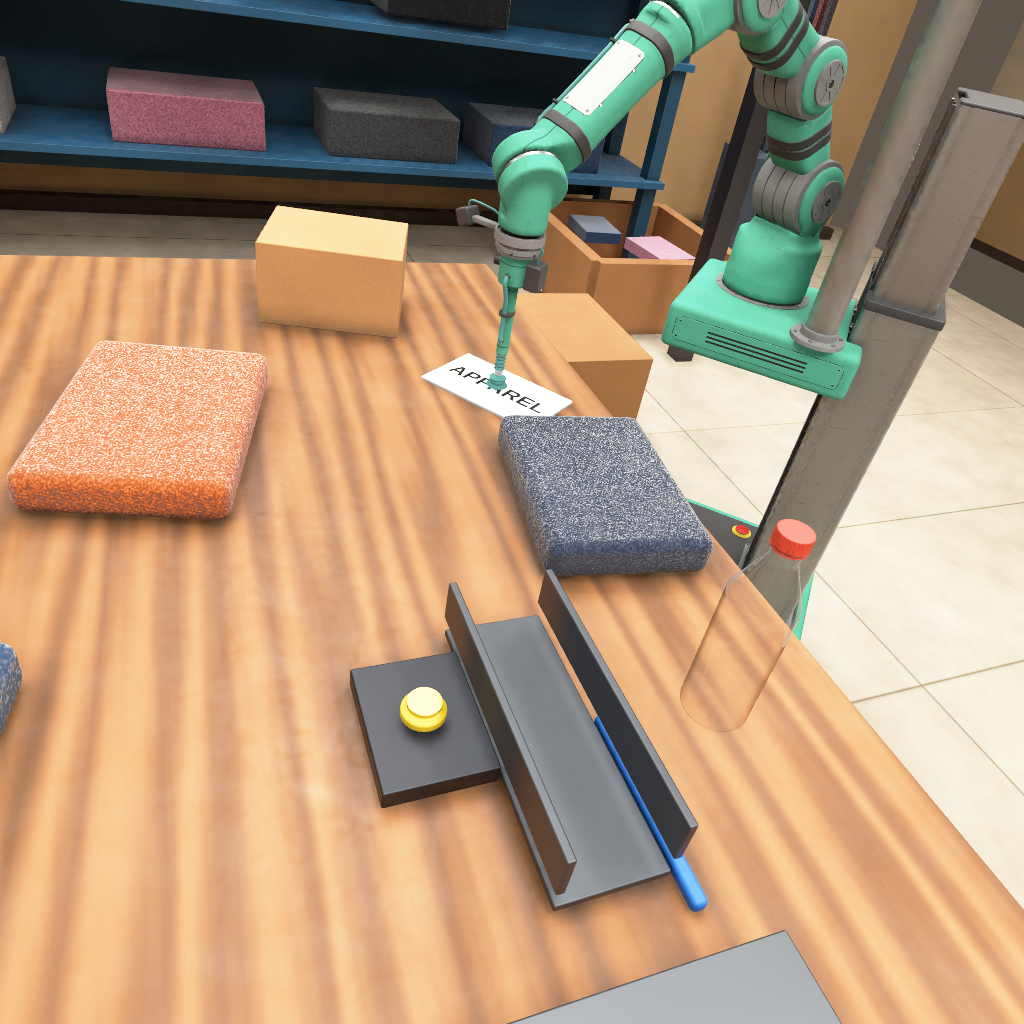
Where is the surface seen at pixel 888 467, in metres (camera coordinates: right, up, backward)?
(1.376, 0.163, -2.838)

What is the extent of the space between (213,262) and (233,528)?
0.759m

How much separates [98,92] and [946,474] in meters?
3.672

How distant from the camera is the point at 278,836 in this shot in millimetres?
584

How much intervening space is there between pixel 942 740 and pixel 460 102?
3350mm

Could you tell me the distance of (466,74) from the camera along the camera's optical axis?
3624mm

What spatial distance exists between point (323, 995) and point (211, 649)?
12.57 inches

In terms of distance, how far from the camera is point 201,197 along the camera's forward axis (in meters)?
3.766

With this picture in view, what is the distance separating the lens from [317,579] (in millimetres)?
805

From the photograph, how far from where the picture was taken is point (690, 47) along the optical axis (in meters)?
0.985

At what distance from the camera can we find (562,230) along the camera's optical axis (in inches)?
134.64

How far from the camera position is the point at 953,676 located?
2.011m

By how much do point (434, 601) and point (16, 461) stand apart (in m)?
0.460

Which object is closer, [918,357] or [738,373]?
[918,357]

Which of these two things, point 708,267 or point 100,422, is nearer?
point 100,422

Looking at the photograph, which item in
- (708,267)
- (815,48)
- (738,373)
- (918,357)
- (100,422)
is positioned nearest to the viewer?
(100,422)

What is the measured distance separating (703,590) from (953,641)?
160.4cm

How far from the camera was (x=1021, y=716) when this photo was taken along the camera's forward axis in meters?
1.934

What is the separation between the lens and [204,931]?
1.721 feet

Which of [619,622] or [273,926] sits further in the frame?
[619,622]

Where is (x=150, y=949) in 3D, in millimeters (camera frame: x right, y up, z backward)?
(-238, -288, -511)

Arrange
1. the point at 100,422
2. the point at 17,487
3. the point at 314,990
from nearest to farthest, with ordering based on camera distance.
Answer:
the point at 314,990, the point at 17,487, the point at 100,422

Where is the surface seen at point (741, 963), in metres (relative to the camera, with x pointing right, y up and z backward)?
(0.143, -0.281, -0.483)
